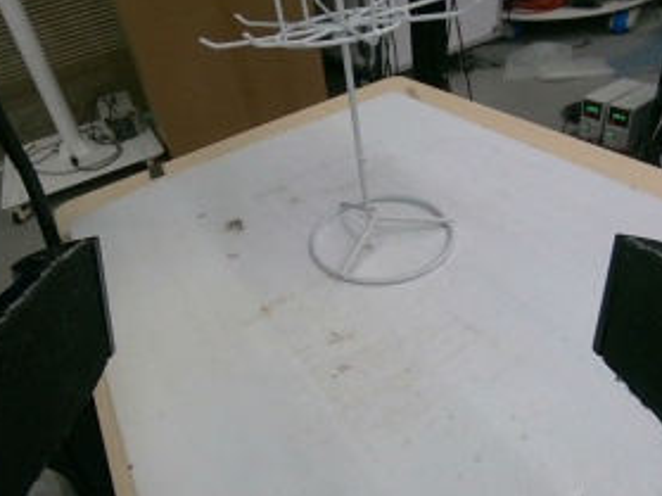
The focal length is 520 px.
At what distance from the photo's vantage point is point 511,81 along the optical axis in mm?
2501

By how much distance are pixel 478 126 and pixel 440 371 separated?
1.275 feet

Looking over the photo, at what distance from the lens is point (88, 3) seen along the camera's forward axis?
2275mm

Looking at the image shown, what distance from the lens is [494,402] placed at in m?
0.347

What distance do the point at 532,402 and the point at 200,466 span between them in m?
0.220

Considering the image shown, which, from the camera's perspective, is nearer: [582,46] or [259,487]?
[259,487]

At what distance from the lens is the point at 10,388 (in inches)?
2.42

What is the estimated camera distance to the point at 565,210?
498 millimetres

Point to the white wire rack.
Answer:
[357, 129]

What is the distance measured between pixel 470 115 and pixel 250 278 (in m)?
0.389

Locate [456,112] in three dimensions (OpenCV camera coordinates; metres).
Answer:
(0.168, -0.182, 0.701)

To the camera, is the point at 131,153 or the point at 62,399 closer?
the point at 62,399

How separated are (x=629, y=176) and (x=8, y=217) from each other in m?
2.348

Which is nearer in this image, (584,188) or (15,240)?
(584,188)

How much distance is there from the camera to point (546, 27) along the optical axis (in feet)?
9.924

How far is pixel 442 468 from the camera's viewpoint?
0.316 meters

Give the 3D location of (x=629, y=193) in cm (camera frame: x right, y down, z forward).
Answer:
(28.1, -5.2, 50.3)

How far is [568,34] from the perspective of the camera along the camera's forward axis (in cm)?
287.9
